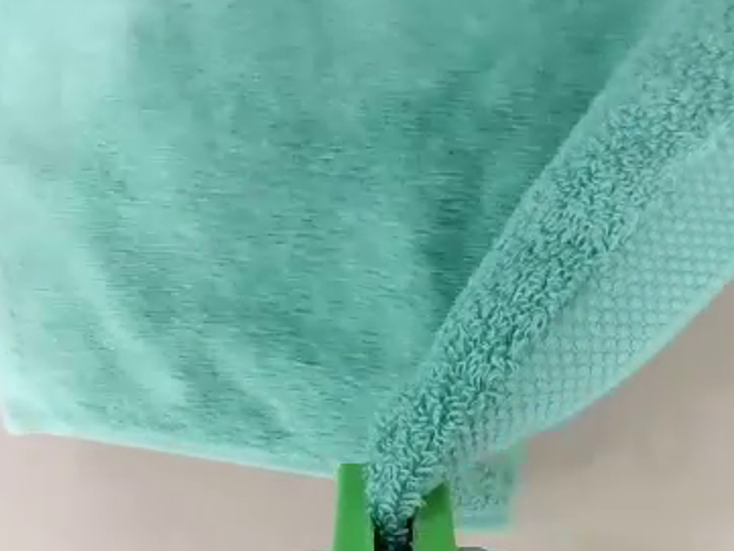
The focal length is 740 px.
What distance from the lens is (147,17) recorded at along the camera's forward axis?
226 mm

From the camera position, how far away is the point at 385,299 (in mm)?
234

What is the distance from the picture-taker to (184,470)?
0.272 meters

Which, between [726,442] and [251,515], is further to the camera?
[251,515]

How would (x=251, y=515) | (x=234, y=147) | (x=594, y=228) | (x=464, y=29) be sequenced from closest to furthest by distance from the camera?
(x=594, y=228) < (x=464, y=29) < (x=234, y=147) < (x=251, y=515)

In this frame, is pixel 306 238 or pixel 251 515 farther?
pixel 251 515

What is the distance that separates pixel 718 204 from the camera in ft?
0.469

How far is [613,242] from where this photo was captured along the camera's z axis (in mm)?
145

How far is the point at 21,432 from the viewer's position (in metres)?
0.287

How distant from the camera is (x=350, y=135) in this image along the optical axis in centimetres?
22.1

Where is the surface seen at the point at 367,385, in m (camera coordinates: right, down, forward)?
(0.000, 0.036, 0.243)

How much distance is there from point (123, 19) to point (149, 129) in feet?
0.127

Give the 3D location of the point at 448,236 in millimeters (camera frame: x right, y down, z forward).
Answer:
(25, -12, 224)

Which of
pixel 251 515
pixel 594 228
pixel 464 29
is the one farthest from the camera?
pixel 251 515

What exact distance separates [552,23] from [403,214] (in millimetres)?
73

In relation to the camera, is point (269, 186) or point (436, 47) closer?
point (436, 47)

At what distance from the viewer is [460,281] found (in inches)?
8.93

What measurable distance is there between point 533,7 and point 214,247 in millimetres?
126

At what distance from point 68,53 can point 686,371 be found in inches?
9.18

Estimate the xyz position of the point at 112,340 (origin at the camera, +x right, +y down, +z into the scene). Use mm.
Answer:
(-94, 23, 262)

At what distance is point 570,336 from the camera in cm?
15.0

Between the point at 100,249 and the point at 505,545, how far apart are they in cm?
18.0

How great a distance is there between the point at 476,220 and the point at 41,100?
6.22 inches
